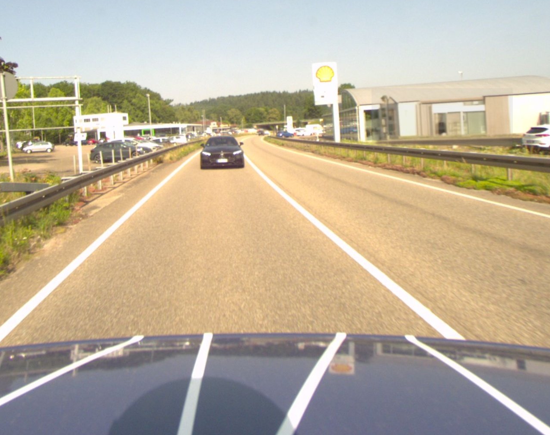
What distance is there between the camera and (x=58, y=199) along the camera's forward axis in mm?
7069

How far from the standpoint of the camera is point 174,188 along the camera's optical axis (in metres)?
12.0

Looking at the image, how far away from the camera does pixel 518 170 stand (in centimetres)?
966

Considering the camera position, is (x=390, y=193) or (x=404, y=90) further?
(x=404, y=90)

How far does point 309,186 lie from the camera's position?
39.7ft

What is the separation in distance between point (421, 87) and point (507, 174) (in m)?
40.6

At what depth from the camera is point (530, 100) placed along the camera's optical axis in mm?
42894

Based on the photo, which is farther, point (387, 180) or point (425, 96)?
point (425, 96)

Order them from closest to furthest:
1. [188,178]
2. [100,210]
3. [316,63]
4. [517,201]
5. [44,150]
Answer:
[100,210] < [517,201] < [188,178] < [316,63] < [44,150]

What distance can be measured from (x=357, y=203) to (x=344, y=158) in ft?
40.9

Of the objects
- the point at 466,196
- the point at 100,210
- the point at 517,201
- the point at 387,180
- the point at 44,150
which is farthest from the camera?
the point at 44,150

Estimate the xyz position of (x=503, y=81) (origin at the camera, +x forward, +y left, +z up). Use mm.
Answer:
(46064, -24557, 15252)

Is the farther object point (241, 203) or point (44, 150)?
point (44, 150)

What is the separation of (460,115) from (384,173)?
20839mm

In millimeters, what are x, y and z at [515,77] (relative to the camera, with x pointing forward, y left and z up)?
(47850, -26788, 16264)

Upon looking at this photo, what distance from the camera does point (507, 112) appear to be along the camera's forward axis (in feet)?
141

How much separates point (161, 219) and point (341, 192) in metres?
5.15

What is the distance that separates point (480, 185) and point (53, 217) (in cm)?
1016

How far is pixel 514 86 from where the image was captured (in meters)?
44.3

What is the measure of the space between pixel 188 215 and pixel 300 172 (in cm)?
852

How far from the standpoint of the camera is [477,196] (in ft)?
34.0

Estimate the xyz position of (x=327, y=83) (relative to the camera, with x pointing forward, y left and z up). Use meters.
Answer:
(32.32, -4.16, 11.06)

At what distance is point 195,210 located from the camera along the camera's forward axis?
860cm
